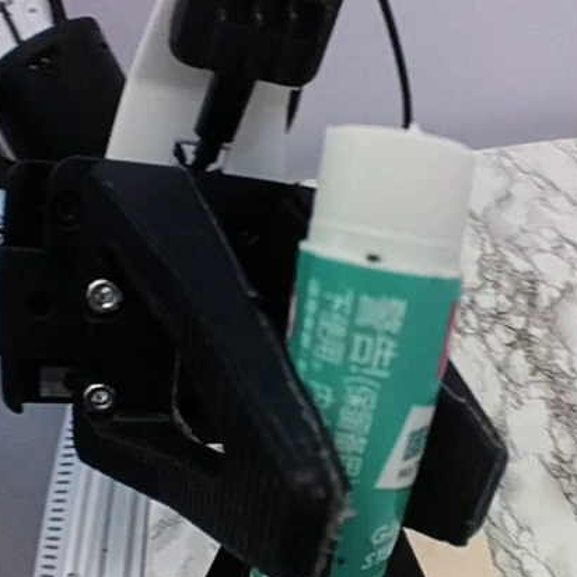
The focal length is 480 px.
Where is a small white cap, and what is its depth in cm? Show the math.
Position in the image: (395, 185)
Edges: (319, 183), (468, 209)
Span in the image = √((468 − 319)² + (209 − 183)²) = 151 px
Real span ≈ 1.6 cm
Depth = focal length × real span ÷ span in the image = 480 × 1.6 ÷ 151 = 5.1 cm
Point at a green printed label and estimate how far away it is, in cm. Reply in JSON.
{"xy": [370, 327], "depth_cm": 4.8}
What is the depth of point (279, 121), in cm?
13.2
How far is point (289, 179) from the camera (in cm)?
77.5
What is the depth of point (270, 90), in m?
0.125
